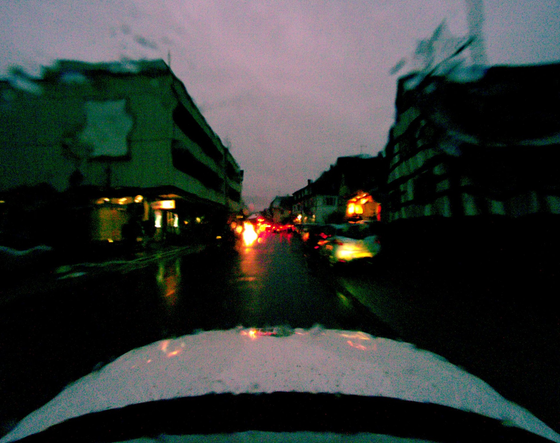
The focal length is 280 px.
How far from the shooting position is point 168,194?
17905 mm

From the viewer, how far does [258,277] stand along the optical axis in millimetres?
8107

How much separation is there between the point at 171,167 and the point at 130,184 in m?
2.91

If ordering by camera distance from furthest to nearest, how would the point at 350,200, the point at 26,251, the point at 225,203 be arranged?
the point at 225,203 → the point at 350,200 → the point at 26,251

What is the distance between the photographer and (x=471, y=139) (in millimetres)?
6602

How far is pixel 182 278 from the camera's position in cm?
775

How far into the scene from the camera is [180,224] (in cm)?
2365

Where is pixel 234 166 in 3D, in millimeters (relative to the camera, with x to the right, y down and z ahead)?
(-6745, -7850, 40453)

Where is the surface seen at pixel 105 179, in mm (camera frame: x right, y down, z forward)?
(-11410, -2673, 17766)

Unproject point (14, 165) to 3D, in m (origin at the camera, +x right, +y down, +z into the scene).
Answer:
(-17.64, -3.67, 17.85)

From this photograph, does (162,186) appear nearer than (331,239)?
No

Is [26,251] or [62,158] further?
[62,158]

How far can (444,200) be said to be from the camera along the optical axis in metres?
11.3

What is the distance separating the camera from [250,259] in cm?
1210

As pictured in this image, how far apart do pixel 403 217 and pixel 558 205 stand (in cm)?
633

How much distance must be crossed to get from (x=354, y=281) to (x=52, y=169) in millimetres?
20511

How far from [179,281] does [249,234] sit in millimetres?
55311

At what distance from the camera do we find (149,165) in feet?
58.4

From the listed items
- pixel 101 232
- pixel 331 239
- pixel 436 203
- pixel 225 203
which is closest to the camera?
pixel 331 239

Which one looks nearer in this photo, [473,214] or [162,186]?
[473,214]

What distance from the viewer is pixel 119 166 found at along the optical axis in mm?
17746

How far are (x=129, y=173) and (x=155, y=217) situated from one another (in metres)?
3.25

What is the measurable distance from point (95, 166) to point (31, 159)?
14.5ft
